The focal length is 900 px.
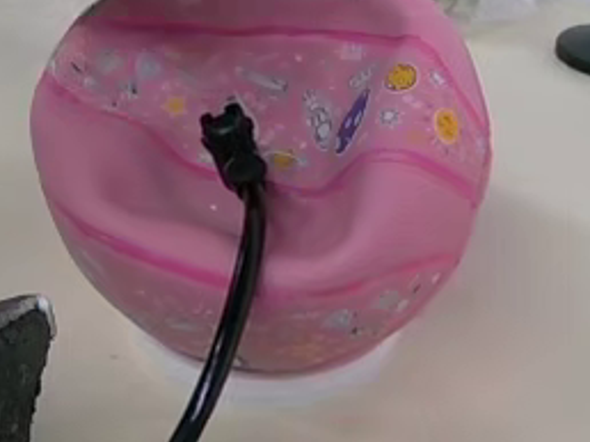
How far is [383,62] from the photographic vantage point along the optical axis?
312 mm

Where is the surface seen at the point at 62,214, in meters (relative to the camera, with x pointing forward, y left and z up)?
(0.316, 0.082, 0.002)

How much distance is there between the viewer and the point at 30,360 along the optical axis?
0.093m

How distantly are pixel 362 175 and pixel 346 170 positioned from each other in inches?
0.43

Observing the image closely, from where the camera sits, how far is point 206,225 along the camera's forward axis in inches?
12.13

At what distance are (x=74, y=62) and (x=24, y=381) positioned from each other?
0.917 ft

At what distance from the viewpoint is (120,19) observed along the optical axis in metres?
0.355

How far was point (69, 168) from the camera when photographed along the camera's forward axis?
0.324 metres

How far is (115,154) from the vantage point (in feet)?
1.092

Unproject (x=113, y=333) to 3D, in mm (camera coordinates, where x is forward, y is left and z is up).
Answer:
(375, 76, -47)

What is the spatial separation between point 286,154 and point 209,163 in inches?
1.25

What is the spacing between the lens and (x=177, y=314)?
0.304 m

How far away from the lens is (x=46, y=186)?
32.6cm

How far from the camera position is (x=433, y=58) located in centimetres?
29.9

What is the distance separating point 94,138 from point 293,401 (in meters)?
0.125

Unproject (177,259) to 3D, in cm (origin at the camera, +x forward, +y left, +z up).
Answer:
(29.2, 3.8, -1.3)
